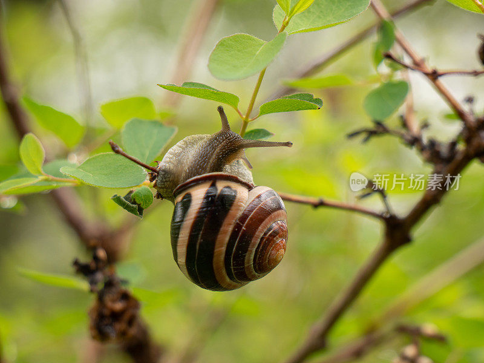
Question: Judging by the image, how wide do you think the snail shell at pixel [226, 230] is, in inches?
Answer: Maybe 0.8in.

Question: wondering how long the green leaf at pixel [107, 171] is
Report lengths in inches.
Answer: Estimated 0.6in.

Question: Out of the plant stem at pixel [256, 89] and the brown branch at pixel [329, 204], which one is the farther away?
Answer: The brown branch is the farther one.

